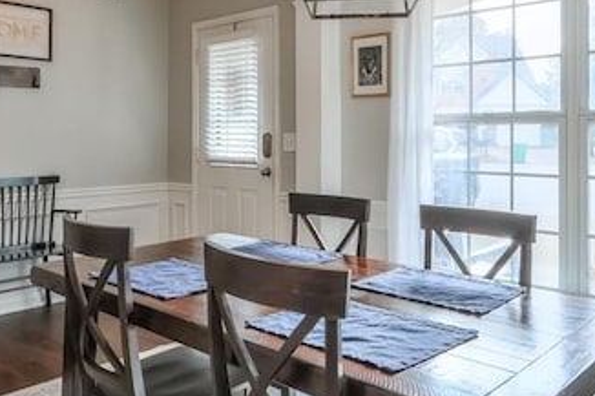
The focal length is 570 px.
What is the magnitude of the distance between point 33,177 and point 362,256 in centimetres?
278

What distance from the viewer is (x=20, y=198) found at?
4.08m

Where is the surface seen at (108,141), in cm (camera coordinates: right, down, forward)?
(-152, -47, 458)

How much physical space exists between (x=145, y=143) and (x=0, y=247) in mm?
1399

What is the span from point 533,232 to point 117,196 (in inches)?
138

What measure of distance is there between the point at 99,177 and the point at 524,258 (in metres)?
3.48

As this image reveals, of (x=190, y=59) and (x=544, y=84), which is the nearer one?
(x=544, y=84)

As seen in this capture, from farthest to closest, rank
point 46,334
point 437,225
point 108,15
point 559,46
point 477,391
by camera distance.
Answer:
point 108,15
point 46,334
point 559,46
point 437,225
point 477,391

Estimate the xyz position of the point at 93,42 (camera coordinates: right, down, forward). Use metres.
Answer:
(-1.61, -1.23, 4.41)

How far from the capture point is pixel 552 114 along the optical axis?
9.28ft

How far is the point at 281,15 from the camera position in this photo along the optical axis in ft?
13.0

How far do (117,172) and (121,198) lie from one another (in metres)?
0.21

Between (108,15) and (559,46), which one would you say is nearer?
(559,46)

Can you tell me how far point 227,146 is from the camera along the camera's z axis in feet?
14.8

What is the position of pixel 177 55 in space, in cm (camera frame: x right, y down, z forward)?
(-103, -124, 484)

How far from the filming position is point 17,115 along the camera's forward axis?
159 inches

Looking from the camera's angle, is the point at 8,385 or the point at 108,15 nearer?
the point at 8,385

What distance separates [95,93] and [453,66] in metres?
2.80

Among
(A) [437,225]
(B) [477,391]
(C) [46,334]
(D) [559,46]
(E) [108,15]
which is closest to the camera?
(B) [477,391]

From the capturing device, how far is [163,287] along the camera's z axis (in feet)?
6.24

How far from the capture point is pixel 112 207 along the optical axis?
4639 mm

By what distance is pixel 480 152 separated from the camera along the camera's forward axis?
10.3 ft

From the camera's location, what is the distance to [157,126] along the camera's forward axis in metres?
4.92
